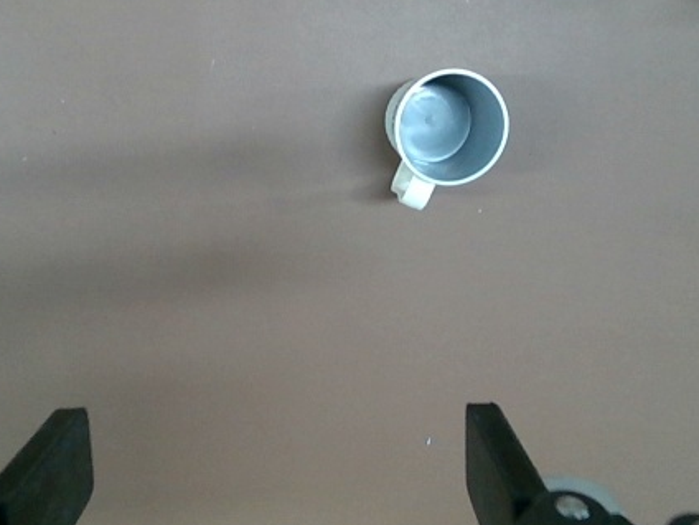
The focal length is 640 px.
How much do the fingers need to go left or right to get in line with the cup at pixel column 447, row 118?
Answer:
Right by 12.2 centimeters
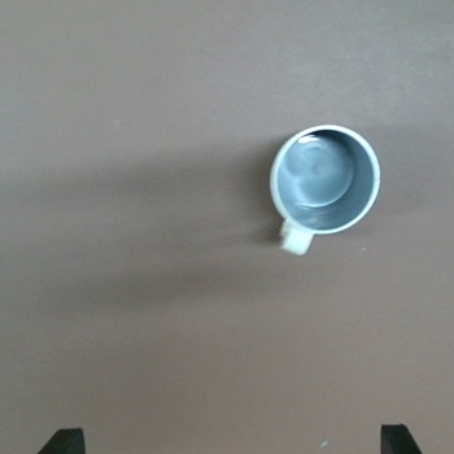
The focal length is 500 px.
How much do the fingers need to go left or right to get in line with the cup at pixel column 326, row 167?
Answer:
Right by 6.9 centimeters
